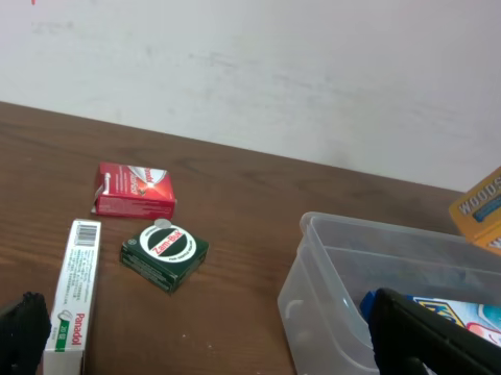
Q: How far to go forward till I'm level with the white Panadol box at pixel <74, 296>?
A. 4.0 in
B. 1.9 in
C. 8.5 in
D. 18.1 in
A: A
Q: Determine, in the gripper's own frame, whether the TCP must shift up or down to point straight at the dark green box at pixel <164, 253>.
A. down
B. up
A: A
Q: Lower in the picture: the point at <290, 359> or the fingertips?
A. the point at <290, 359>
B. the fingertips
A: A
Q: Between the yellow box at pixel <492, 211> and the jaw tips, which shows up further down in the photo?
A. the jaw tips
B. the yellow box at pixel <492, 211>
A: A
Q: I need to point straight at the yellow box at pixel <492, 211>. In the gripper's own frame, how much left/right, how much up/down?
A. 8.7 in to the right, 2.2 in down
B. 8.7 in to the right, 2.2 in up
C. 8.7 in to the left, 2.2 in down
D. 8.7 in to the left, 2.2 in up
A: A
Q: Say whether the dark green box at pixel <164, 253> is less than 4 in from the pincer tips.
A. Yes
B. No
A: B
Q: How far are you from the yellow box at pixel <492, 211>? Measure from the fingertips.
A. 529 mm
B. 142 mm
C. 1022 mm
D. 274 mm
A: D
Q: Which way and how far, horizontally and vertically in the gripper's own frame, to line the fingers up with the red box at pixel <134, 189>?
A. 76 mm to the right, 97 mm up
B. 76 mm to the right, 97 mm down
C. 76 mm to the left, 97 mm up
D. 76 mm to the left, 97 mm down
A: D
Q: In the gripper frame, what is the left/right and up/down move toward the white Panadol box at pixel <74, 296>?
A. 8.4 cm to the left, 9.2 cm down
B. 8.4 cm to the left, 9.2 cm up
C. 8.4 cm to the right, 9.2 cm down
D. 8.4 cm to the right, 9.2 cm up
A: A
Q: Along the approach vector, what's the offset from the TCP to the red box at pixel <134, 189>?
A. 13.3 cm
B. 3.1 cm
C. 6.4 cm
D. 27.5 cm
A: D
